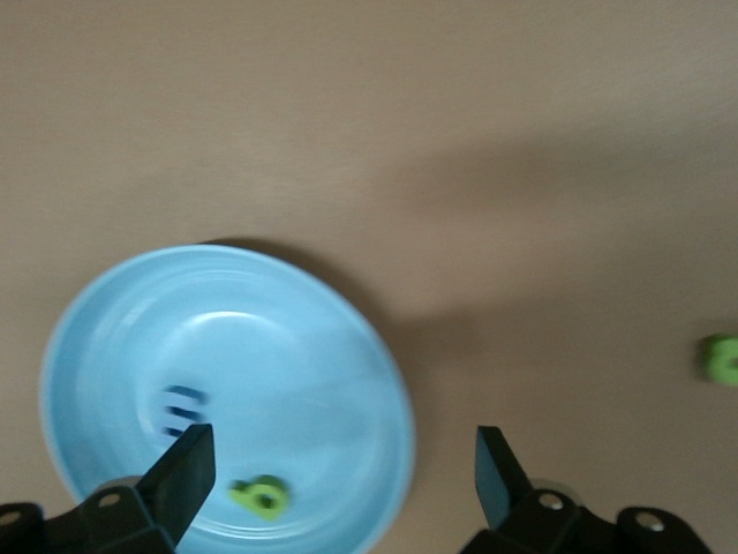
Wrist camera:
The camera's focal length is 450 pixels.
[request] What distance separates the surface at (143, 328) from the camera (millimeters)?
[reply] 244 mm.
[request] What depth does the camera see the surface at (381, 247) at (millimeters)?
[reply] 228 mm.
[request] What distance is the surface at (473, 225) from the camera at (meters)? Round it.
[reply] 0.22 m.
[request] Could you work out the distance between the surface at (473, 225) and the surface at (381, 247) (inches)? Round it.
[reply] 2 in.
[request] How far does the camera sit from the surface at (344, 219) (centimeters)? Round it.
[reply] 23 cm.
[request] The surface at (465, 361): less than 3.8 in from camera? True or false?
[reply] False.
